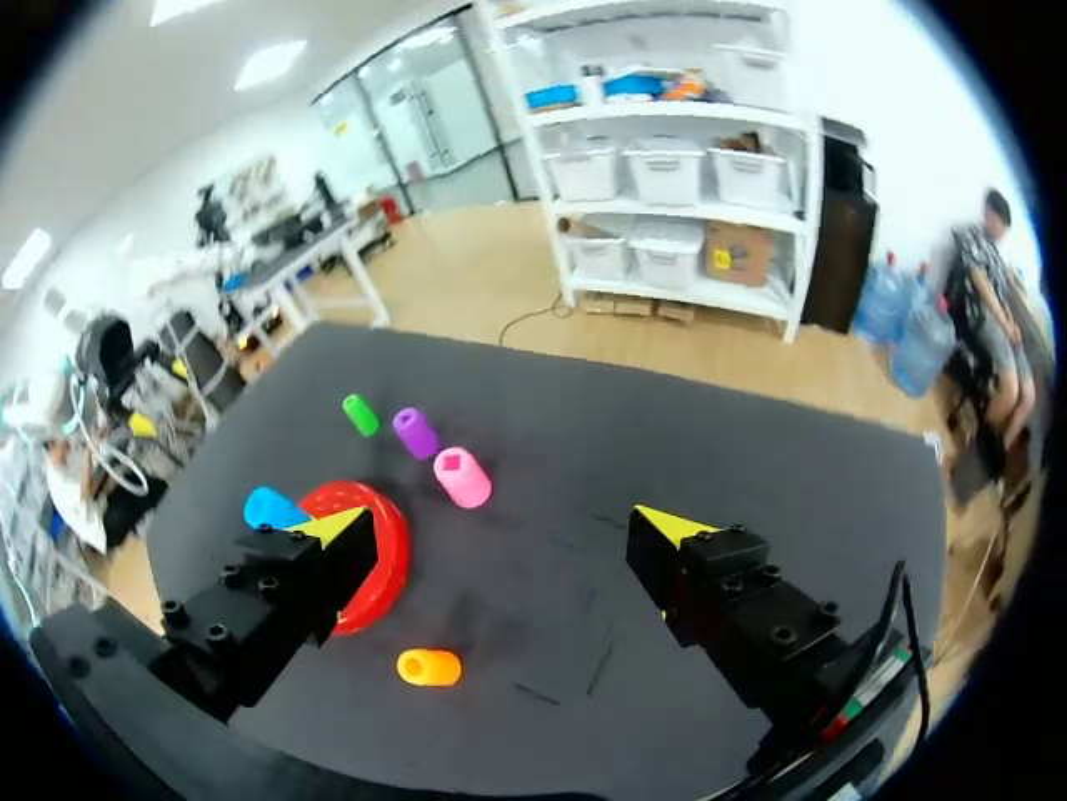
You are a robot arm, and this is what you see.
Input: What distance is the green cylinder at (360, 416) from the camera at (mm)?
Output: about 408 mm
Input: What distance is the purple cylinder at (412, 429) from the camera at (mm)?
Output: about 350 mm
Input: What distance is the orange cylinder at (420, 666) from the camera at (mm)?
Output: about 189 mm
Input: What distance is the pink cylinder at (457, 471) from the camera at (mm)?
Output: about 294 mm
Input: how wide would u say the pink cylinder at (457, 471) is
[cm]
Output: about 3.6 cm
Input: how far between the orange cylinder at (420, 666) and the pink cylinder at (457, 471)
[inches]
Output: about 6.6 in
